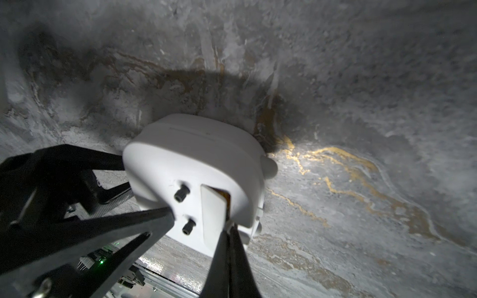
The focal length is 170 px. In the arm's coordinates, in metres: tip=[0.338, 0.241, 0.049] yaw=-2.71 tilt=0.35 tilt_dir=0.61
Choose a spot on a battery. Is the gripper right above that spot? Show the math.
Battery: at (225, 198)
Where the gripper would land: (251, 187)
Error right in the picture ≈ -0.005 m
Error up in the picture ≈ 0.025 m, after correcting for the viewing angle (in raw pixels, the point is below the landing spot)
Picture right, in the arm's axes = (cos(yaw), sin(yaw)) = (cos(-2.71), sin(-2.71)) = (-0.908, -0.418)
Picture up, in the arm's axes = (-sin(yaw), cos(yaw)) = (0.418, -0.908)
Move = error right × picture right + error up × picture up = -0.005 × (-0.908, -0.418) + 0.025 × (0.418, -0.908) = (0.015, -0.021) m
New position = tip + move = (0.338, 0.241) + (0.015, -0.021) = (0.353, 0.220) m
Distance to move = √(0.015² + (-0.021)²) = 0.026 m
Lined up (within 0.02 m)? 0.026 ≥ 0.02, so no
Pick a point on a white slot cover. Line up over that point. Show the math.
White slot cover: at (213, 214)
Where the gripper would land: (251, 187)
Error right in the picture ≈ -0.012 m
Error up in the picture ≈ 0.011 m, after correcting for the viewing angle (in raw pixels, the point is below the landing spot)
Picture right, in the arm's axes = (cos(yaw), sin(yaw)) = (cos(-2.71), sin(-2.71)) = (-0.908, -0.418)
Picture up, in the arm's axes = (-sin(yaw), cos(yaw)) = (0.418, -0.908)
Move = error right × picture right + error up × picture up = -0.012 × (-0.908, -0.418) + 0.011 × (0.418, -0.908) = (0.015, -0.005) m
New position = tip + move = (0.338, 0.241) + (0.015, -0.005) = (0.353, 0.236) m
Distance to move = √(0.015² + (-0.005)²) = 0.016 m
Lined up before the move (within 0.02 m)? 0.016 < 0.02, so yes
